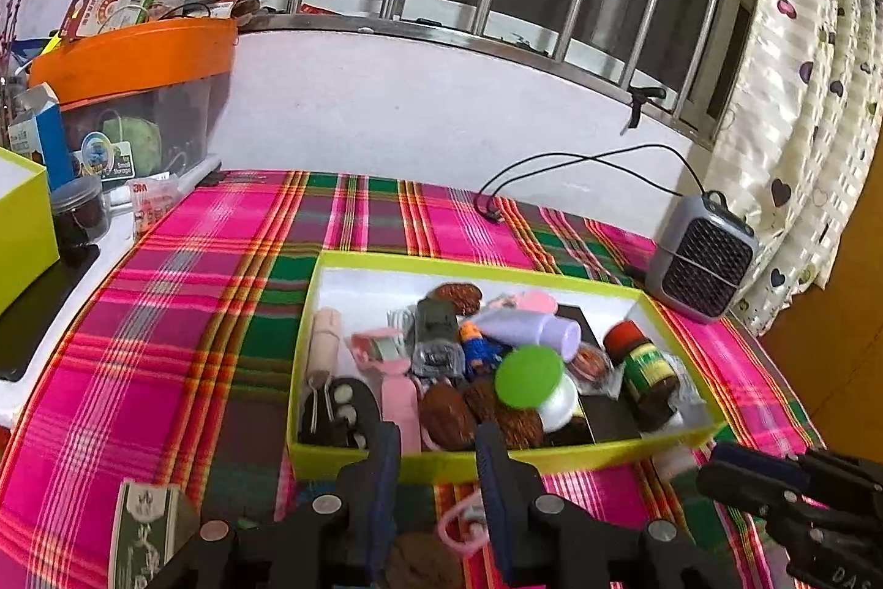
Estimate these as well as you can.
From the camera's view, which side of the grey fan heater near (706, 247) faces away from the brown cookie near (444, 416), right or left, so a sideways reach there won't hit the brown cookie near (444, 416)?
right
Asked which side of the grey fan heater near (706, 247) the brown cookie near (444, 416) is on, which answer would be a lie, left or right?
right
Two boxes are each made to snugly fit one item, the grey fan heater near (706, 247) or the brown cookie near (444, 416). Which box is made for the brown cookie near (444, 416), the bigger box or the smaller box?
the smaller box
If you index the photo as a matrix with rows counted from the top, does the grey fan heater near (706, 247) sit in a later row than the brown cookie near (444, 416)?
no
